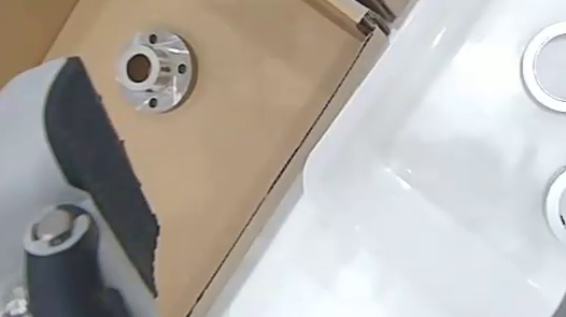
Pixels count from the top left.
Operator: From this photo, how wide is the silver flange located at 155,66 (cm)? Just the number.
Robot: 4.8
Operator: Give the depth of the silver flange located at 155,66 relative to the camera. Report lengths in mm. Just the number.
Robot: 318
